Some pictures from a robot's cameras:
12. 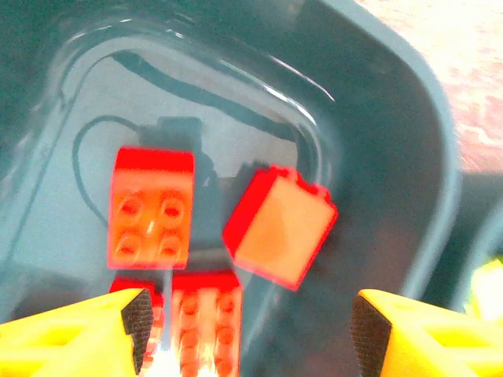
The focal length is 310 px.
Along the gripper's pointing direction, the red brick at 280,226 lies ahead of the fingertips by 1.4 inches.
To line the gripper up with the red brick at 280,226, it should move 0.5 inches right and 0.2 inches up.
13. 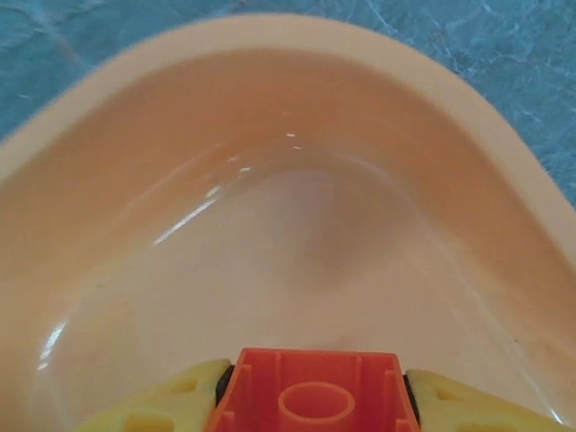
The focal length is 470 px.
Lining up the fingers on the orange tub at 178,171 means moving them 1.6 inches left and 1.1 inches up.
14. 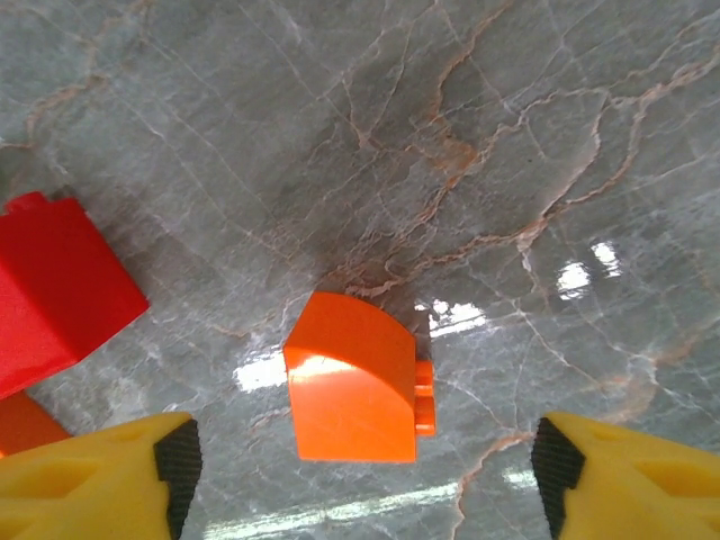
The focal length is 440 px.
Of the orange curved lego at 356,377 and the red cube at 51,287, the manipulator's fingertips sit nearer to the orange curved lego.
